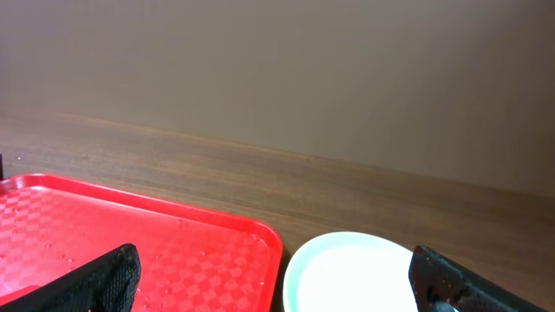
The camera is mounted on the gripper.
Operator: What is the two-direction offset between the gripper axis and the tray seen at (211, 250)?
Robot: Left by 78 mm and down by 174 mm.
